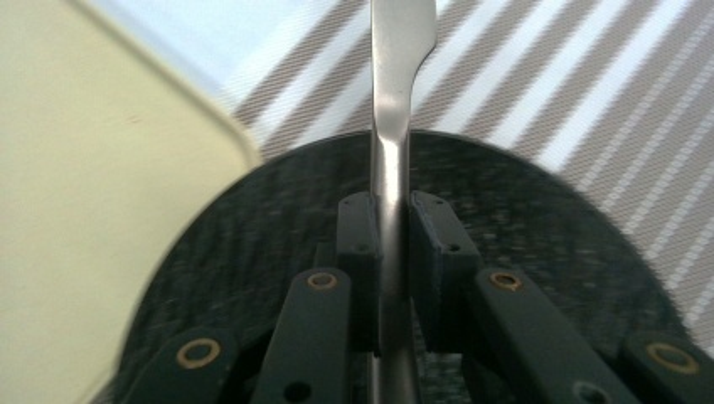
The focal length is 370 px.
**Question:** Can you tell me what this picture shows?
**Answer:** A black gripper holds a silver metal utensil over a dark round surface, with a striped cloth and a pale yellow item nearby.

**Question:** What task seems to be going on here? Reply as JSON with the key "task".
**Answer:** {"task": "moving a metal utensil with a gripper"}

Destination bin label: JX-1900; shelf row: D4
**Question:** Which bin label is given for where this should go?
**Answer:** JX-1900

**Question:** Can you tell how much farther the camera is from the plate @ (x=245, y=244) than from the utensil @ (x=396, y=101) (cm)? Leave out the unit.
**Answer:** 4.6

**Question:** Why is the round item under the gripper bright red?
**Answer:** It isn't red; it's black.

